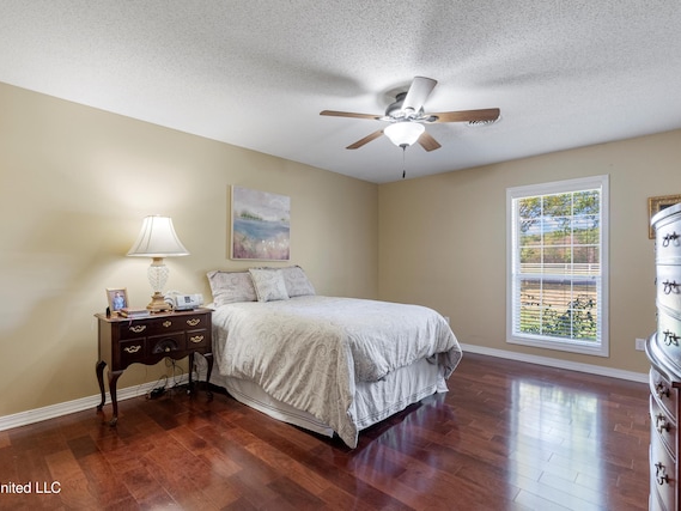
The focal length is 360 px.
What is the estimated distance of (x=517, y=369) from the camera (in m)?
3.85

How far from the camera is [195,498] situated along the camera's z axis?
1.71 m

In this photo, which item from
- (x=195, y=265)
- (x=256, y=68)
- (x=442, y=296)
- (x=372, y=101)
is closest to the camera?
(x=256, y=68)

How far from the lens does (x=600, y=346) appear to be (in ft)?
12.2

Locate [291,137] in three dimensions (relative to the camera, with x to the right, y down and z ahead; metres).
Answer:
(-0.49, -1.19, 3.57)

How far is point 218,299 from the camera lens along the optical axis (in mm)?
3361

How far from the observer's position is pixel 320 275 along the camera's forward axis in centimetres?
476

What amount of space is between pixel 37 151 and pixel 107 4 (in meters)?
1.46

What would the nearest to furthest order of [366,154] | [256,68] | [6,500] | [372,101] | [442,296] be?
1. [6,500]
2. [256,68]
3. [372,101]
4. [366,154]
5. [442,296]

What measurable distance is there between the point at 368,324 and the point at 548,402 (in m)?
1.76

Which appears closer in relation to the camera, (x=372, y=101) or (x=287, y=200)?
(x=372, y=101)

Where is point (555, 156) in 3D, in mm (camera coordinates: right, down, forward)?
(2420, -1118, 4009)

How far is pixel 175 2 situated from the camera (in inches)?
68.9

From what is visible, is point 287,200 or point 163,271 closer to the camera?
point 163,271

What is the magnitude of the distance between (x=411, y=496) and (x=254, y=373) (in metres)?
1.39

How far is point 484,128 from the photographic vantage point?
10.9ft

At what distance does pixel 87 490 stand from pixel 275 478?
3.04 ft

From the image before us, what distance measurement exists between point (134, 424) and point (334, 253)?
307 cm

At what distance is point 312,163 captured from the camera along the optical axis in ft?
14.8

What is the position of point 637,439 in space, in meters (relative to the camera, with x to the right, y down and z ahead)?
(1.91, 1.19, 2.30)

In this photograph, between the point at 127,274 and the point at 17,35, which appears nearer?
the point at 17,35

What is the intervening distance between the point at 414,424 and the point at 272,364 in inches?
43.4

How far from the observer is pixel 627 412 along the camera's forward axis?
108 inches
